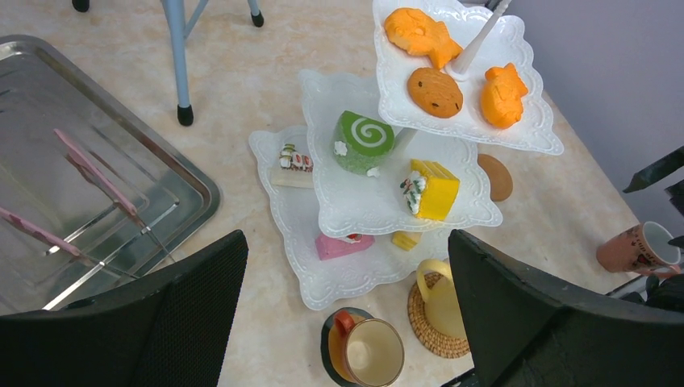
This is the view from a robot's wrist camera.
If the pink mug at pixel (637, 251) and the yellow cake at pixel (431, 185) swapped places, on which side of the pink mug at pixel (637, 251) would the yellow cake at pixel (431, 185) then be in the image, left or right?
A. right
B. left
A
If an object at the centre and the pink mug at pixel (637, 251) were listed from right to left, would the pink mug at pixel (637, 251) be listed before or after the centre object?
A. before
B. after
A
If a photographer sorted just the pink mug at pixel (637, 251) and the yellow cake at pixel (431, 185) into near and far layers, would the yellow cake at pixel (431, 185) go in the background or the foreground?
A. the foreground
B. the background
A
